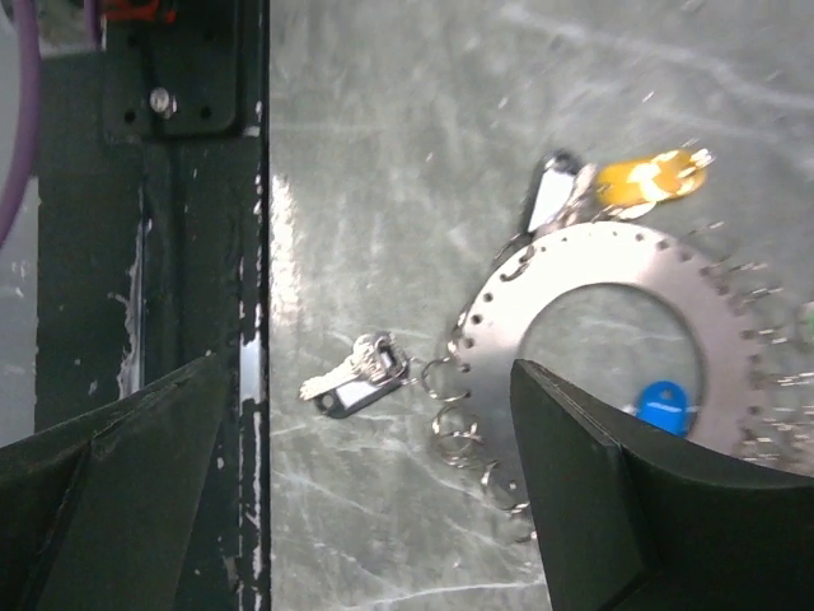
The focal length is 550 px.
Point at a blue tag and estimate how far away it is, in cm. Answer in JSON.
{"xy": [662, 404], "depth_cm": 25.1}
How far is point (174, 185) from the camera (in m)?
0.279
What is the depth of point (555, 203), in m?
0.262
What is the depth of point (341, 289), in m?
0.271
